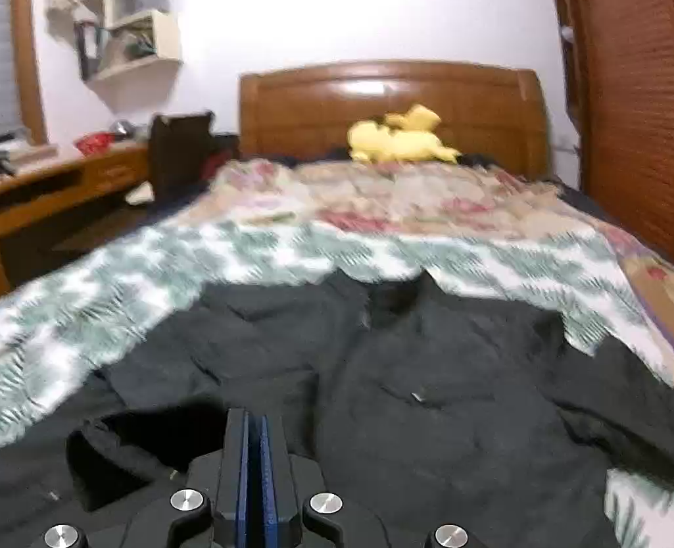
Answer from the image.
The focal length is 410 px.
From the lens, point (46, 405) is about 35 cm away.
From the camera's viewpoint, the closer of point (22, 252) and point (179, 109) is point (22, 252).
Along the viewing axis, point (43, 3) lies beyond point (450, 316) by 84 cm.
